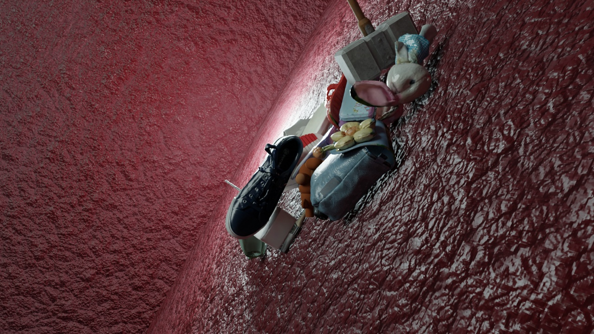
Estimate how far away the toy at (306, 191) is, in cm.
93.1
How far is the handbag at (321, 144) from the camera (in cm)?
102.5
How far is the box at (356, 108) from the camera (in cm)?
95.1
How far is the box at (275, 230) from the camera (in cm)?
109.4
